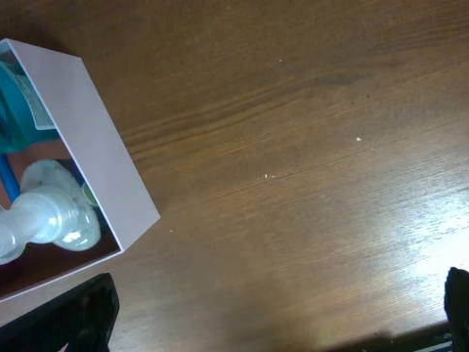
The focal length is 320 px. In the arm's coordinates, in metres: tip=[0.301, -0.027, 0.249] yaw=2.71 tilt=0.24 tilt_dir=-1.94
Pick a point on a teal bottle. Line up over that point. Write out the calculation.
Teal bottle: at (5, 122)
Going straight down, the gripper lands at: (273, 162)
Error right in the image ≈ -0.190 m
Error up in the image ≈ 0.045 m
Image right, in the arm's axes = (cos(yaw), sin(yaw)) = (cos(2.71), sin(2.71)) = (-0.908, 0.418)
Image up, in the arm's axes = (-sin(yaw), cos(yaw)) = (-0.418, -0.908)
Move = error right × image right + error up × image up = -0.190 × (-0.908, 0.418) + 0.045 × (-0.418, -0.908) = (0.154, -0.120) m
Target = tip + move = (0.301, -0.027) + (0.154, -0.120) = (0.455, -0.147) m
Length of the move = √(0.154² + (-0.120)²) = 0.195 m
Lined up before moving (within 0.02 m)? 0.195 ≥ 0.02, so no
